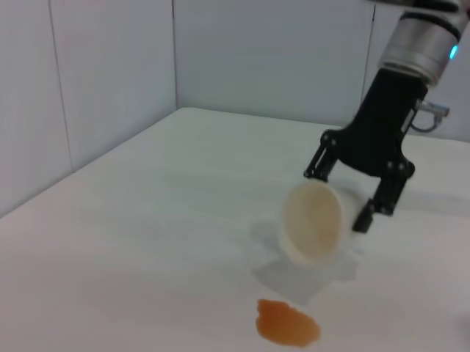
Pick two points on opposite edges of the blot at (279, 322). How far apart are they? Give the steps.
True size: about 5.5 cm
Endpoints: (256, 319), (320, 328)
Size in pixels = sqrt((320 - 256)^2 + (328 - 319)^2) = 65 px
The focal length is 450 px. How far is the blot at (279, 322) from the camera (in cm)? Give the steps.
Depth = focal length * true size / size in pixels = 450 * 5.5 / 65 = 38.1 cm
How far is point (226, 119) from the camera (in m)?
0.901
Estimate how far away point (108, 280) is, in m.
0.432
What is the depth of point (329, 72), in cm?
83.3
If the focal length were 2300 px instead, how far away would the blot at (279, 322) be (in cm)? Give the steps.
Depth = focal length * true size / size in pixels = 2300 * 5.5 / 65 = 194.6 cm
